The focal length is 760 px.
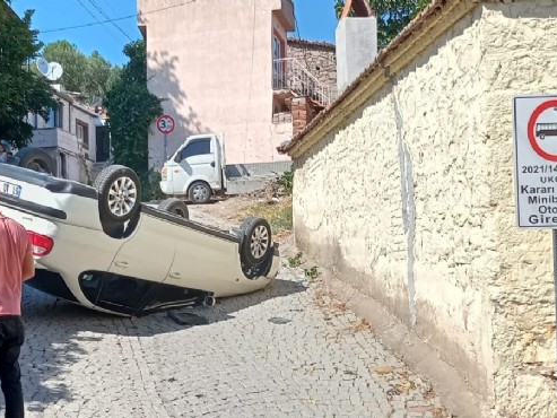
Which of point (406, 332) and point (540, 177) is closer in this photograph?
point (540, 177)

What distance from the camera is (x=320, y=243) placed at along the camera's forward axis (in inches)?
439

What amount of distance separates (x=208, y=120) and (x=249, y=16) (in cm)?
381

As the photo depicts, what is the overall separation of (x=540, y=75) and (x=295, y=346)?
12.5ft

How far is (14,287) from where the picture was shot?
4881mm

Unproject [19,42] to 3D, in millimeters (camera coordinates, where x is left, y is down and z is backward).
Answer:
(7537, -4855, -22141)

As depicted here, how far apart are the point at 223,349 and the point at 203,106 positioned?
63.8ft

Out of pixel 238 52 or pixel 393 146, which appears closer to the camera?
pixel 393 146

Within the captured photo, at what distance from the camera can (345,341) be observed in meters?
7.66

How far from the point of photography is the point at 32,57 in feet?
75.7

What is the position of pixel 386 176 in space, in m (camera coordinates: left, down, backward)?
(-1.08, -0.32, -7.55)

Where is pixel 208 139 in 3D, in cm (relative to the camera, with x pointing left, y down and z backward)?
(191, -189, -2066)

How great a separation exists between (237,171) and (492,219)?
55.8ft

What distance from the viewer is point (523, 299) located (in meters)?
4.94

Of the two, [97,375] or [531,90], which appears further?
[97,375]

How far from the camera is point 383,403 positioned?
5861 mm

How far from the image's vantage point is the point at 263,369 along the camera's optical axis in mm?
6837

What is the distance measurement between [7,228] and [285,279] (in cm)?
645

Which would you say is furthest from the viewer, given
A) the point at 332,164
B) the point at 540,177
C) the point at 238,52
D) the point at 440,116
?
the point at 238,52

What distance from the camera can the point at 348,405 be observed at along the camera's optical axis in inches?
232

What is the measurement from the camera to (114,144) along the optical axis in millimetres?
26877

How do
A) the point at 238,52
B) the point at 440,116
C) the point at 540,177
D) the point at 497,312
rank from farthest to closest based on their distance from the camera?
the point at 238,52 → the point at 440,116 → the point at 497,312 → the point at 540,177

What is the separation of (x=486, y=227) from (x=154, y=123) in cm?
2230
